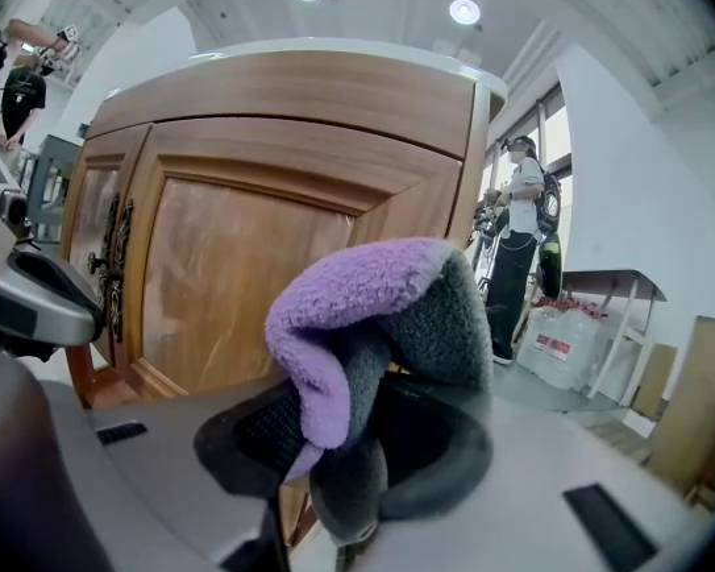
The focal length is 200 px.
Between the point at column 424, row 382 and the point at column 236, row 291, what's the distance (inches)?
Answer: 4.8
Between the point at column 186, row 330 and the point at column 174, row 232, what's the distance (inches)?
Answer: 3.1
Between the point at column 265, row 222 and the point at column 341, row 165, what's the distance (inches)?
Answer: 2.3
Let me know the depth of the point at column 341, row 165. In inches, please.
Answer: 4.0
